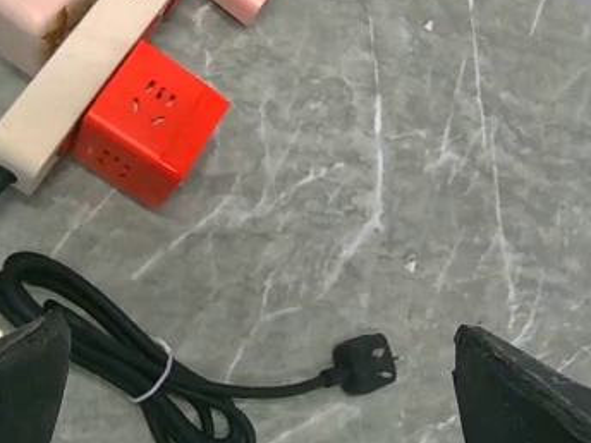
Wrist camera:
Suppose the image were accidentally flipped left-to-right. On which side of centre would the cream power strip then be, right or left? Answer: Right
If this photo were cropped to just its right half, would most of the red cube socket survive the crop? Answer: No
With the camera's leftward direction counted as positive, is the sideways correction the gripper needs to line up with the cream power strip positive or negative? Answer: Positive
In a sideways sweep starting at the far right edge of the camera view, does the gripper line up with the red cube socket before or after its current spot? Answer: After
